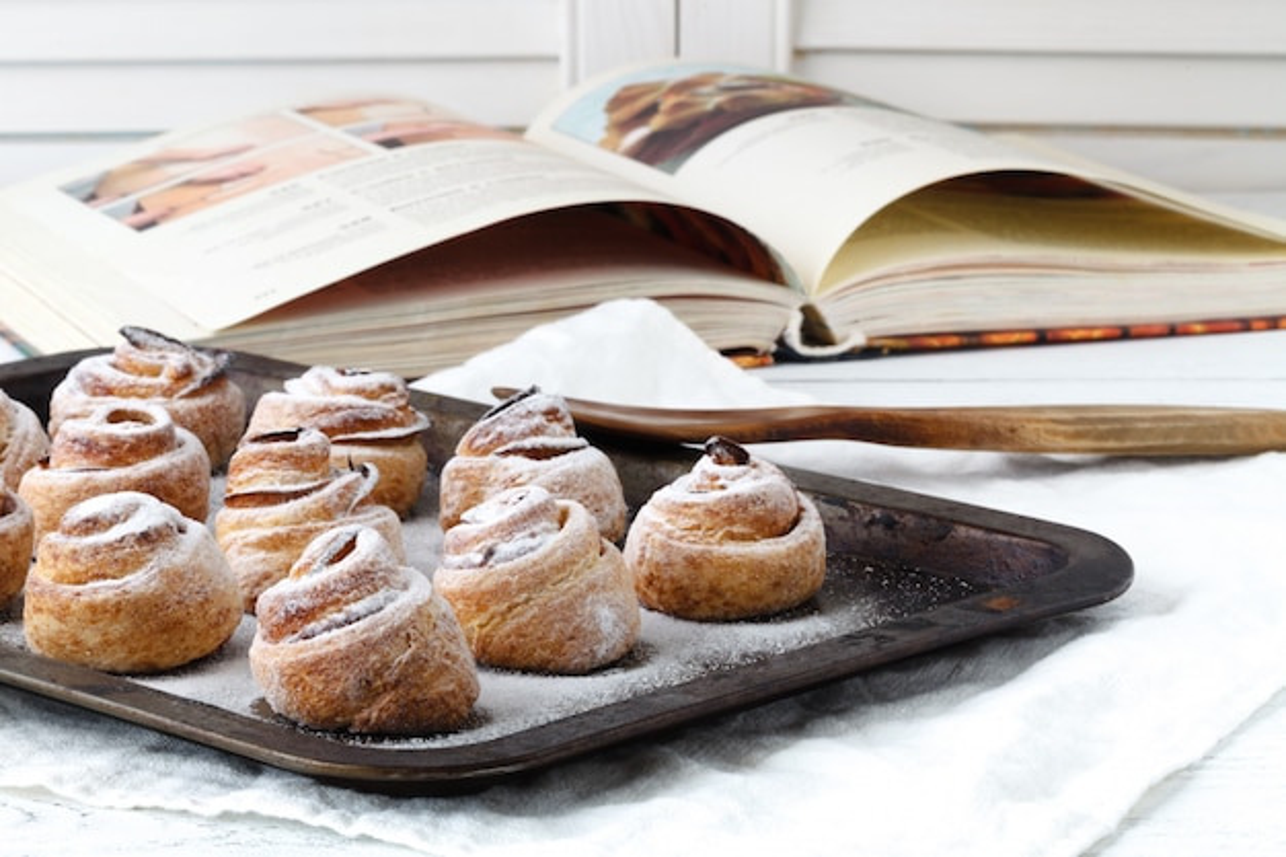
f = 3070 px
From where this photo was taken, how far away is the apple rose pastry at (x=362, y=642) (mm)? Number only. Answer: 883
depth of point (x=814, y=420)
Answer in mm. Number only. Answer: 1163
Give me the range from the camera to point (x=144, y=370). Answer in mm. Number only. Answer: 1125
